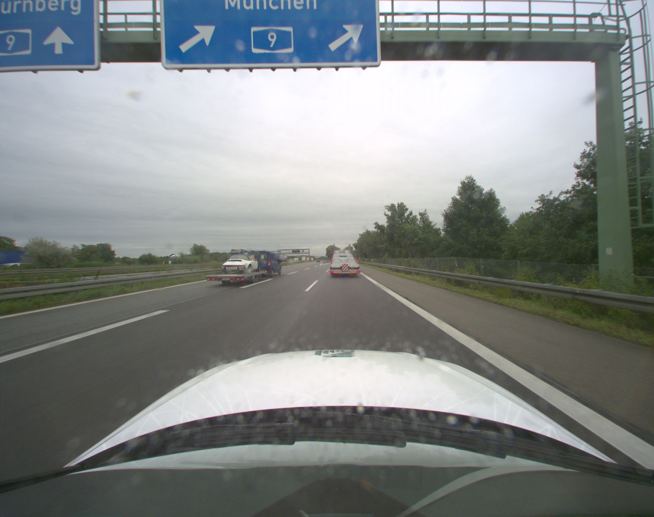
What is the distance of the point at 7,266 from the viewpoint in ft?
112

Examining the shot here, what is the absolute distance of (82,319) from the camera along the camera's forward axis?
6253mm

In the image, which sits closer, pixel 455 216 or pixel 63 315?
pixel 63 315

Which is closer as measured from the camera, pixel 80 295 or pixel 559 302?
pixel 559 302

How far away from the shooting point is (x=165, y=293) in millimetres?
10950

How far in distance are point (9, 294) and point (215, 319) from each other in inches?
269

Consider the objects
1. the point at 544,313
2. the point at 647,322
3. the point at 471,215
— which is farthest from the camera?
the point at 471,215

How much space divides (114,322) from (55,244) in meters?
30.3

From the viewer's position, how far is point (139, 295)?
1050 cm

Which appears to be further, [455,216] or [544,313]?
[455,216]

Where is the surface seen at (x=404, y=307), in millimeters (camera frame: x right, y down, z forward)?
(2199, 1514, 7416)

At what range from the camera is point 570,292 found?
616cm

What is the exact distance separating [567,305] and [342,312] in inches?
248

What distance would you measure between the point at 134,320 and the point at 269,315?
3.41 metres

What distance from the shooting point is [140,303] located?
28.1 feet

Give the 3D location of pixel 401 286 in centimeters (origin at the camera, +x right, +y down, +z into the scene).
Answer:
(364, 153, 1273)

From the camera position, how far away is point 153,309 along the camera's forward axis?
24.2ft

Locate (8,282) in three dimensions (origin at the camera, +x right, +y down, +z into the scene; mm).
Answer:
(-9960, 784, 7540)

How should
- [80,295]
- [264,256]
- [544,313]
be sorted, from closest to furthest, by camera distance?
[544,313] < [80,295] < [264,256]

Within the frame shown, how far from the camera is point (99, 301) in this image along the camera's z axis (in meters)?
8.96

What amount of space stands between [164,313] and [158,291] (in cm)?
558

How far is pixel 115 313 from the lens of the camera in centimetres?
691

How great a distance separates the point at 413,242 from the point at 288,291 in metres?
28.9
